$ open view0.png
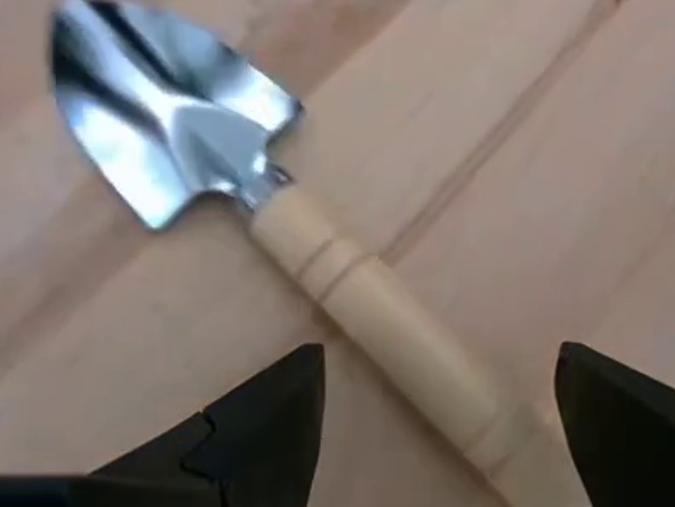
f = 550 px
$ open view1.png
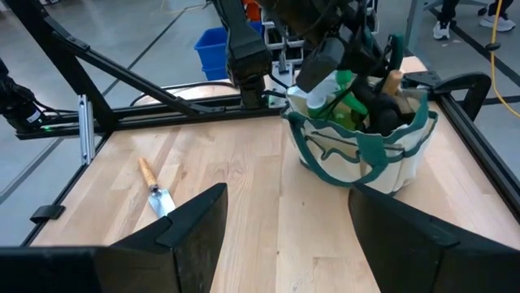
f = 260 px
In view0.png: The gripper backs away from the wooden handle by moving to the left.
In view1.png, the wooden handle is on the right.
